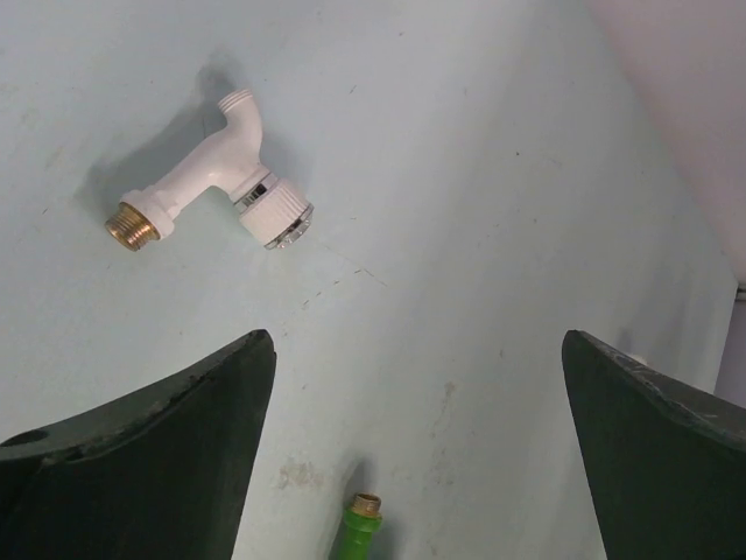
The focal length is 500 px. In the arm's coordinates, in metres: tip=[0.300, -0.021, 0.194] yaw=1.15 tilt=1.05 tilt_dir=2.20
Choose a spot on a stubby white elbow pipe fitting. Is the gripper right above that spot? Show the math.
Stubby white elbow pipe fitting: at (220, 166)
Going straight down, the gripper lands at: (204, 305)
Error right in the image: about 0.002 m
Error up in the image: about 0.077 m
Image right, in the arm's axes = (cos(yaw), sin(yaw)) = (cos(1.15), sin(1.15)) = (0.408, 0.913)
Image up, in the arm's axes = (-sin(yaw), cos(yaw)) = (-0.913, 0.408)
Move = error right * image right + error up * image up = 0.002 * (0.408, 0.913) + 0.077 * (-0.913, 0.408) = (-0.069, 0.033) m
Target = tip + move = (0.300, -0.021) + (-0.069, 0.033) = (0.231, 0.012) m
Distance to move = sqrt((-0.069)^2 + 0.033^2) = 0.076 m
Lined up (within 0.02 m)? 0.076 >= 0.02, so no
